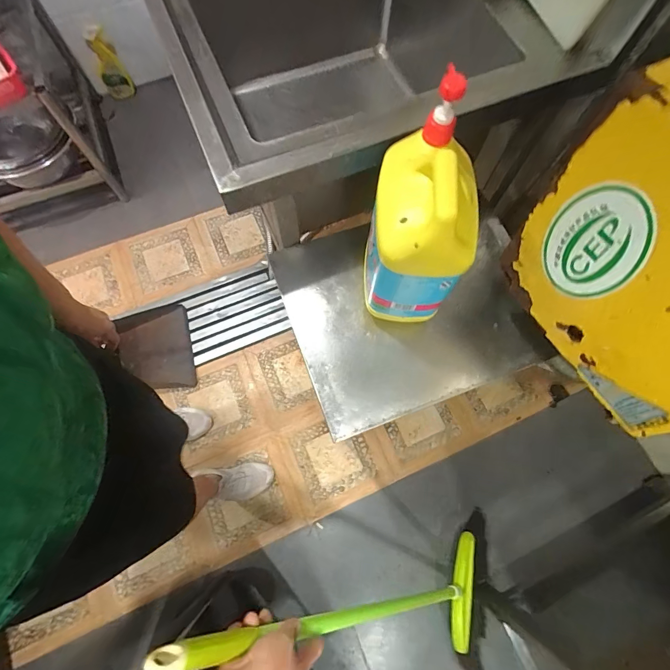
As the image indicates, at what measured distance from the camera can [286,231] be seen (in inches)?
26.51

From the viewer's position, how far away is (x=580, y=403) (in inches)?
45.68

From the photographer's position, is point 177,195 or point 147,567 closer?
point 147,567

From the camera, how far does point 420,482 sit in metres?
1.10

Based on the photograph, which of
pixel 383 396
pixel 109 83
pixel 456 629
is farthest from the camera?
pixel 109 83

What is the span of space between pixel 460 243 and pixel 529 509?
1.03m

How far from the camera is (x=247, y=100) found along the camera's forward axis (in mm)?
988

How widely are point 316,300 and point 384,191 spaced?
258 mm

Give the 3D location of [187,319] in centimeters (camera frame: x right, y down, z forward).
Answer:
(-51.6, -5.4, 124.9)

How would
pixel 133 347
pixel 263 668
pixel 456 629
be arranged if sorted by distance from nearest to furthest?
pixel 263 668 → pixel 456 629 → pixel 133 347

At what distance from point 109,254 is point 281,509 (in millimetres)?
1098

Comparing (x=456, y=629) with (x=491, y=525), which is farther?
(x=491, y=525)

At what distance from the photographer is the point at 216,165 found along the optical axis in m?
0.52

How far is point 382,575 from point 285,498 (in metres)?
0.34

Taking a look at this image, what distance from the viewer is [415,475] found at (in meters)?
1.11

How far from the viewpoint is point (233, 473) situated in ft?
3.39

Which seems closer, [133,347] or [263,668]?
[263,668]

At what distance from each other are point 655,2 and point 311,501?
1.24m

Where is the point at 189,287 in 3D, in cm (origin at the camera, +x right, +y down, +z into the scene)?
(-53.4, -17.4, 130.6)

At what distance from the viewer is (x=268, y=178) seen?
0.51m

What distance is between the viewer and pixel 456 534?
1038 millimetres

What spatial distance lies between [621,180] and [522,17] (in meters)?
0.58

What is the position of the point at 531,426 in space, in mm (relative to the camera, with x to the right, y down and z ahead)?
(636, 296, 1156)
